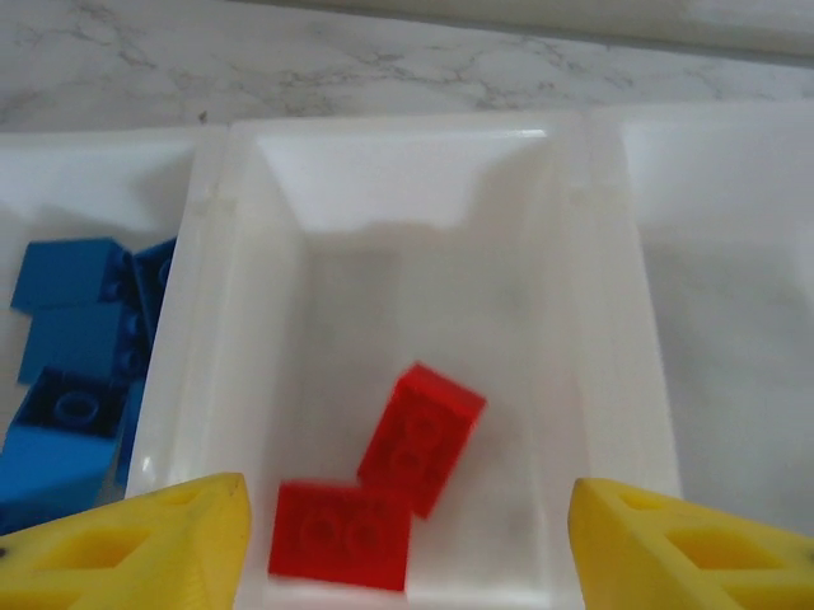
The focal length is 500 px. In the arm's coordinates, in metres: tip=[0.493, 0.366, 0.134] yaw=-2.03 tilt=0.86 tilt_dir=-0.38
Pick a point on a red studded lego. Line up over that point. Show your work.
Red studded lego: pixel (430, 413)
Where the gripper would land: (433, 518)
Offset right in the image ≈ 0.001 m
Offset up in the image ≈ 0.035 m
Image right, in the arm's axes = (cos(yaw), sin(yaw)) = (cos(-2.03), sin(-2.03)) = (-0.443, -0.896)
Image up, in the arm's axes = (-sin(yaw), cos(yaw)) = (0.896, -0.443)
Move = offset right × image right + offset up × image up = 0.001 × (-0.443, -0.896) + 0.035 × (0.896, -0.443) = (0.031, -0.016) m
Goal = tip + move = (0.493, 0.366) + (0.031, -0.016) = (0.524, 0.350) m
Length of the move = √(0.031² + (-0.016)²) = 0.035 m
Lined up before the move (within 0.02 m)? 0.035 ≥ 0.02, so no
